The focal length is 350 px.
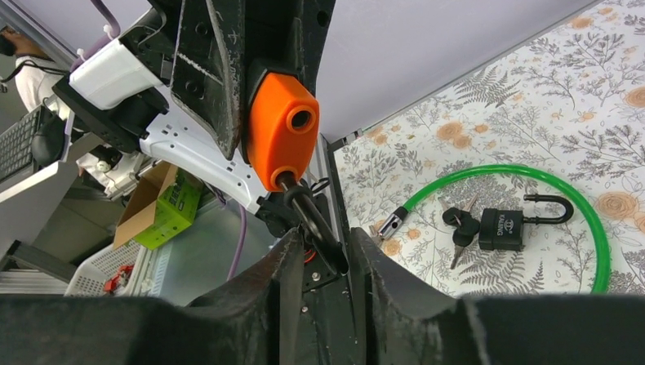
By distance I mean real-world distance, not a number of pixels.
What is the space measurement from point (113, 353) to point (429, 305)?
0.05 meters

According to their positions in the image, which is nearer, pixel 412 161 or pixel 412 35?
pixel 412 161

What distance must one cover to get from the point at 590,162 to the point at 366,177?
1.134 ft

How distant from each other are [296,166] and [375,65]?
0.67 m

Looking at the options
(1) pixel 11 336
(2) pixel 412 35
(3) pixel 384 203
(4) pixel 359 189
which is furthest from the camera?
(2) pixel 412 35

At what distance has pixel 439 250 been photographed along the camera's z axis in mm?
494

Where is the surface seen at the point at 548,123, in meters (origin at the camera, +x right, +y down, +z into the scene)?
(0.342, -0.089, 0.526)

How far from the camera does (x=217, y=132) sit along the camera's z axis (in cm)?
15.6

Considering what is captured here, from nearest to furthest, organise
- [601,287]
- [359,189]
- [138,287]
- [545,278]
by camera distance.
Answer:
[601,287]
[545,278]
[359,189]
[138,287]

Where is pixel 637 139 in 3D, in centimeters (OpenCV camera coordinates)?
(40.2, -5.5, 44.0)

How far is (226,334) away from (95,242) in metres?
3.32

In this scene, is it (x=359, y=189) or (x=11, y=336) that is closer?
(x=11, y=336)

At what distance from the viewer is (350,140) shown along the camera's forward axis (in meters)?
0.79

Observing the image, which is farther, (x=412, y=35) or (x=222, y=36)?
(x=412, y=35)

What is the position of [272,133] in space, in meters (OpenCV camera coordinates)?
(-0.019, -0.018, 0.132)

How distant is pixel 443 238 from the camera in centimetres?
50.3

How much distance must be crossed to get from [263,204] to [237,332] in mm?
478

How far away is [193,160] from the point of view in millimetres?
507

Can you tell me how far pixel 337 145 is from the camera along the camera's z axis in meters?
0.81

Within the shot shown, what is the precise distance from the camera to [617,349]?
30 mm

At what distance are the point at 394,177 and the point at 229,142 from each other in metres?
0.52

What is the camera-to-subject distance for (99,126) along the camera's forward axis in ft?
1.55

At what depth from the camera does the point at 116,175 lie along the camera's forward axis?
1.33 metres
